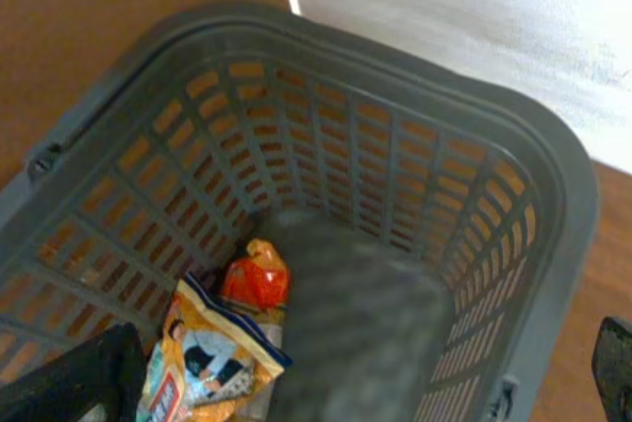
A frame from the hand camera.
in-plane offset from the gripper's centerline to the packet at x=218, y=361 - left 11.7 centimetres; down 20.8 centimetres
jaw tip to the grey basket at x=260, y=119 distance - 33.6 centimetres
the packet at x=218, y=361 along-axis offset from fingertips - 18.9 centimetres
